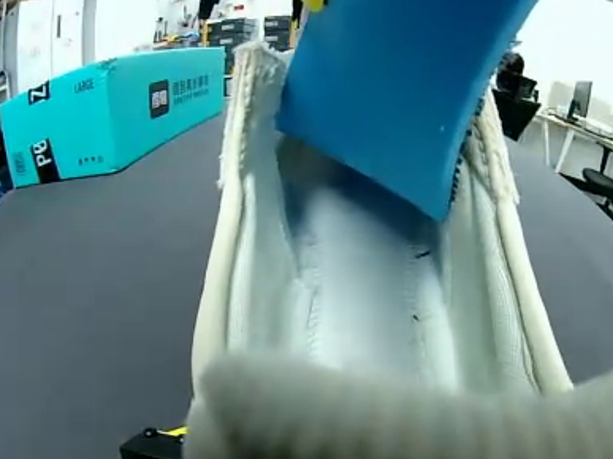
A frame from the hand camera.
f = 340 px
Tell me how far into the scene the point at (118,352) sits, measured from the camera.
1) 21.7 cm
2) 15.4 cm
2

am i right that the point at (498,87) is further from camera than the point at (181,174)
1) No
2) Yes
2

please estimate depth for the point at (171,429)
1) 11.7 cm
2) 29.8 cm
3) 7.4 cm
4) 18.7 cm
1

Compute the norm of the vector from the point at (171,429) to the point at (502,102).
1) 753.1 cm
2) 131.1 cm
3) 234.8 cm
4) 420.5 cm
3

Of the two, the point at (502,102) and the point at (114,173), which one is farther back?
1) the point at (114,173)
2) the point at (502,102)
2

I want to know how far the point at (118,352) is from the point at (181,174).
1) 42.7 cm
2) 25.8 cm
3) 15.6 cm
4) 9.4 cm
2

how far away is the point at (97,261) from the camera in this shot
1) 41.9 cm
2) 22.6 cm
2

